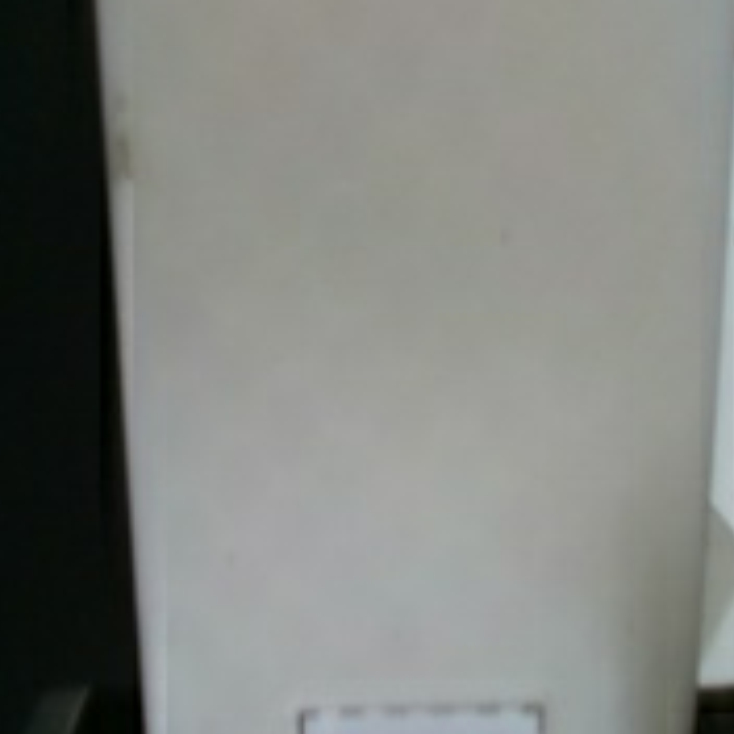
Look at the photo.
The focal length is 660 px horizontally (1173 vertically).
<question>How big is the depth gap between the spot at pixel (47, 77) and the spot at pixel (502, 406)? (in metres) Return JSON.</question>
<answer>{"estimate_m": 0.168}</answer>
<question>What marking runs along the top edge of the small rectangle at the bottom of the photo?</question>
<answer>A dark, broken line</answer>
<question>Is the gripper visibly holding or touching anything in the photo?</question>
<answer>No object can be clearly seen being held or touched by a gripper.</answer>
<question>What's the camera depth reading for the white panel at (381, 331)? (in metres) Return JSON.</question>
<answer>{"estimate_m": 0.067}</answer>
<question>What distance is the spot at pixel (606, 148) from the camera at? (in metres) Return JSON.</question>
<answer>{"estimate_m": 0.065}</answer>
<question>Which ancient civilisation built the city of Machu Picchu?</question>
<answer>Machu Picchu was built by the Inca civilisation.</answer>
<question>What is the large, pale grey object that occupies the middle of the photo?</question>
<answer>It is a tall, smooth, flat-faced panel or box-like object, although its exact identity is unclear.</answer>
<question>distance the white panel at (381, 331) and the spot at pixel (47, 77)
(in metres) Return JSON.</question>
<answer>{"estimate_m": 0.211}</answer>
